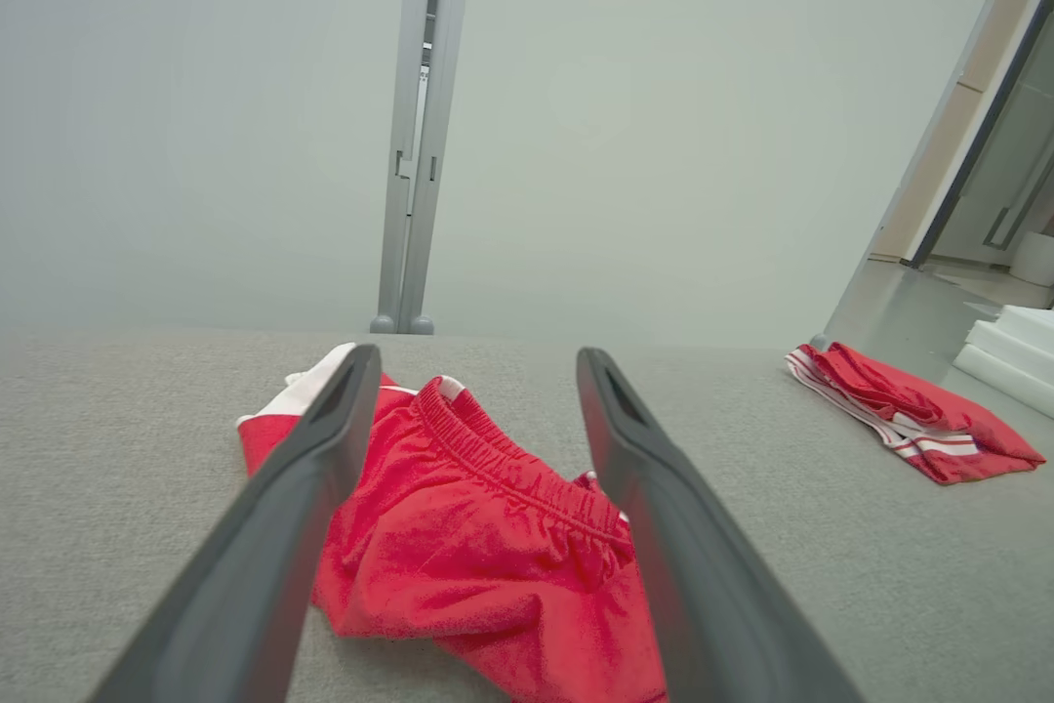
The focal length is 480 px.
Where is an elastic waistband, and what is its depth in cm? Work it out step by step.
Location: (483, 447)
Opposite edges: (418, 393), (609, 539)
Span in pixels = √((609 - 418)² + (539 - 393)²) = 240 px
Physical span ≈ 12.3 cm
Depth = focal length · physical span / span in pixels = 480 · 12.3 / 240 = 24.6 cm
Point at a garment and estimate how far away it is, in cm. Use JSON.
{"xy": [943, 433], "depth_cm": 40.8}
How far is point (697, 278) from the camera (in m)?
0.92
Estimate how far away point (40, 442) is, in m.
0.28
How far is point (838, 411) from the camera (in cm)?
46.9
